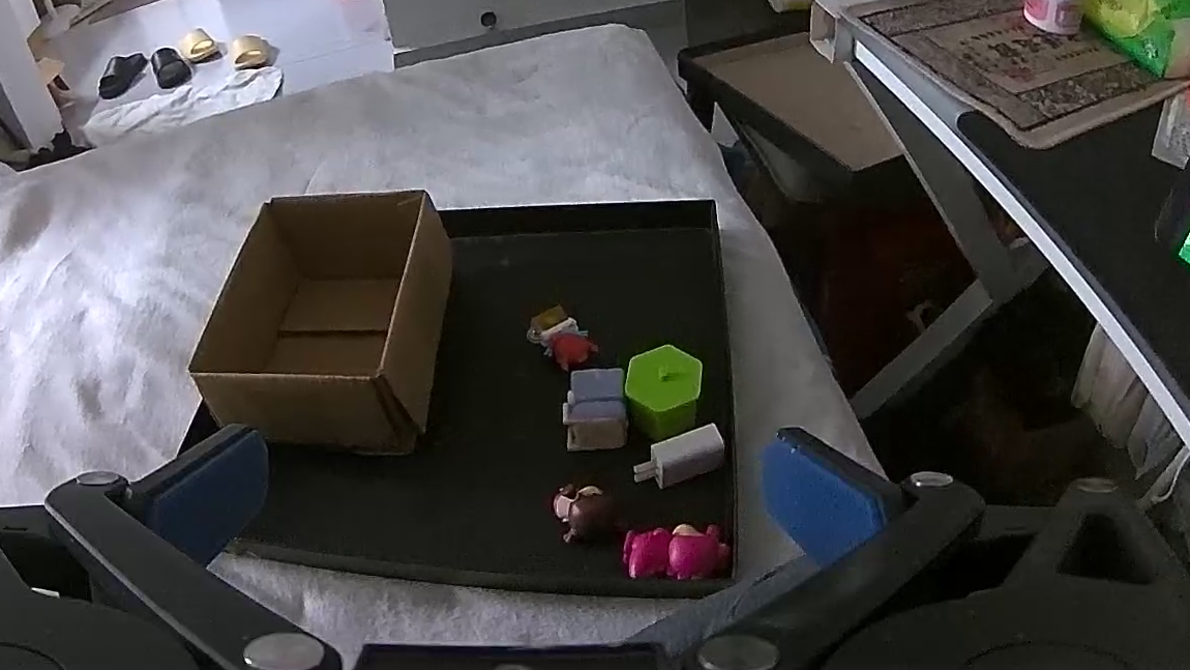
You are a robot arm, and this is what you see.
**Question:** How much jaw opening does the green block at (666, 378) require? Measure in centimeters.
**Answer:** roughly 4.4 centimeters

